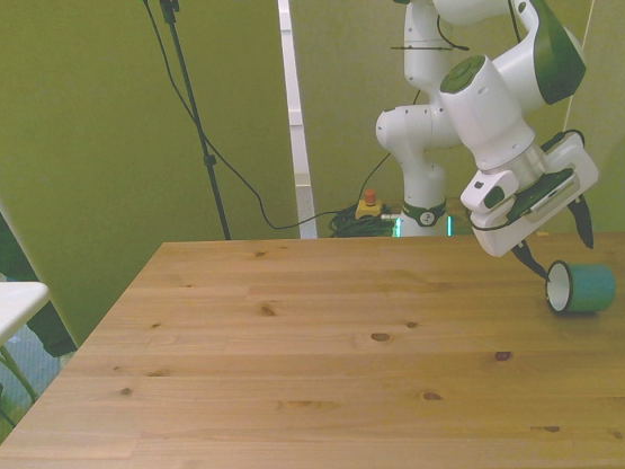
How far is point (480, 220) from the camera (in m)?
0.632
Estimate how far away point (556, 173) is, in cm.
63.5
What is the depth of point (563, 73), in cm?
57.5
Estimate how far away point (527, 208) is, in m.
0.643
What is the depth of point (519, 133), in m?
0.581
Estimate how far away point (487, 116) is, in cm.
56.3
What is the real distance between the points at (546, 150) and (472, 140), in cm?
12.4
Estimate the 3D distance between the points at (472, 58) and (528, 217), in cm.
23.4
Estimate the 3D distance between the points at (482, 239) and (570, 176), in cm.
15.4
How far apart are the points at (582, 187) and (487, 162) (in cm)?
16.1
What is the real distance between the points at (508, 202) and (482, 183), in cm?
4.6
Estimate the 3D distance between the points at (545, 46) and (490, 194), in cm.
19.9
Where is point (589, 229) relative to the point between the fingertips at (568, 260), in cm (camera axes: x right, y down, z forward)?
2.1, -4.8, -2.5
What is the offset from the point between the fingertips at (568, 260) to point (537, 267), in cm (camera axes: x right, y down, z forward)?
-5.6, 1.1, -1.9
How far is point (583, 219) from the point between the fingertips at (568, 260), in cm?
7.2
